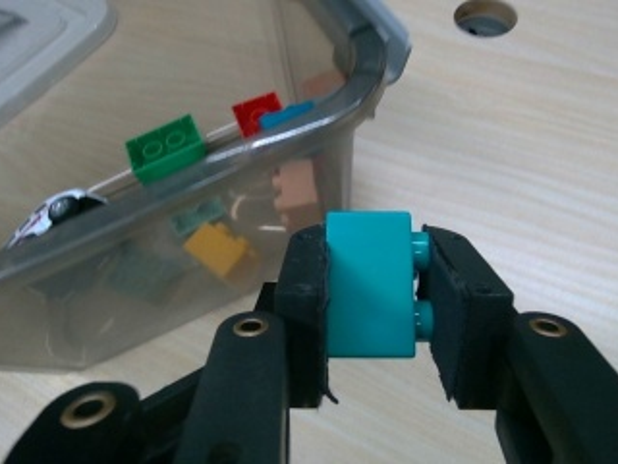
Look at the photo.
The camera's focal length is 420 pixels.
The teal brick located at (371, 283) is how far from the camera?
roughly 0.092 m

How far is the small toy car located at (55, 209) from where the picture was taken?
roughly 0.245 m

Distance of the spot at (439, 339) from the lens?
roughly 0.084 m

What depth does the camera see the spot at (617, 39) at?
roughly 0.296 m

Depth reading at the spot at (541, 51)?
roughly 0.302 m

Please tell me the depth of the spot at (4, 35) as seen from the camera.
roughly 0.402 m

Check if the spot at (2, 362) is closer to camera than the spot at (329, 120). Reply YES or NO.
NO

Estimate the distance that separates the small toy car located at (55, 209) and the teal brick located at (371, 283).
roughly 0.219 m

